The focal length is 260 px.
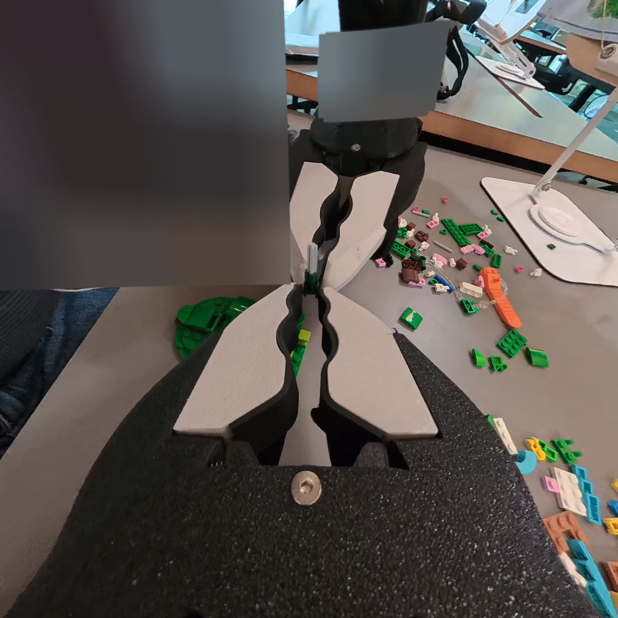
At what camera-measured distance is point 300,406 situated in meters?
0.179

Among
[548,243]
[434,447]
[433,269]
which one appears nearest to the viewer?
[434,447]

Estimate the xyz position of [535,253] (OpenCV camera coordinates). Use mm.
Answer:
(291, -71, 333)

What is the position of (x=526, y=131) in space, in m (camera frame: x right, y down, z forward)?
(0.400, -0.328, 0.477)

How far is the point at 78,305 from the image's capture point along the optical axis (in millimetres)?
305

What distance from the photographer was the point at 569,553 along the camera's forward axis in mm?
159

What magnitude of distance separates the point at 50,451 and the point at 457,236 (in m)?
0.411

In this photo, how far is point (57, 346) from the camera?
277mm

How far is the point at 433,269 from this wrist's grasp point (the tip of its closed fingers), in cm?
20.1

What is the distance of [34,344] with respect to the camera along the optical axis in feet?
0.813

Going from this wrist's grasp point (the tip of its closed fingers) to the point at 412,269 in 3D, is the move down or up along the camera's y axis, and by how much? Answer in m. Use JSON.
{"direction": "up", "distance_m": 0.031}

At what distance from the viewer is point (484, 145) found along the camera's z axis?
47.5cm

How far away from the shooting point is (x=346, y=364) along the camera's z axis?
0.267 feet

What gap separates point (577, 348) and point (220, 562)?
353 millimetres

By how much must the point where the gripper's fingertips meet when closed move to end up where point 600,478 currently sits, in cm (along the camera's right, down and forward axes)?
(21.2, 13.3, 4.5)

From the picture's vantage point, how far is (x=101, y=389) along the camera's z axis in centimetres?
16.3

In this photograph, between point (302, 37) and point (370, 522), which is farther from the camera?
point (302, 37)

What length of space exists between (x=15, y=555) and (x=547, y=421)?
33.7cm

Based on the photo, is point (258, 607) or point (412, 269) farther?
point (412, 269)

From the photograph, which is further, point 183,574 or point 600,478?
point 600,478

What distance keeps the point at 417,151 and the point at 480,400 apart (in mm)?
191

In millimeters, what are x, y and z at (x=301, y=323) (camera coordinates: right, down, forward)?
(-6, 12, 213)

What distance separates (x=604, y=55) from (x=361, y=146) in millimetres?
358

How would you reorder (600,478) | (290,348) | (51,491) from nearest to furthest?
(290,348) < (51,491) < (600,478)

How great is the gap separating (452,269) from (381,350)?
25.2 centimetres

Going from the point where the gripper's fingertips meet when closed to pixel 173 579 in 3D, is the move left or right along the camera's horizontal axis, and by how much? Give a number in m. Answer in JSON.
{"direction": "left", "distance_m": 0.021}

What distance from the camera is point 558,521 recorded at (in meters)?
0.164
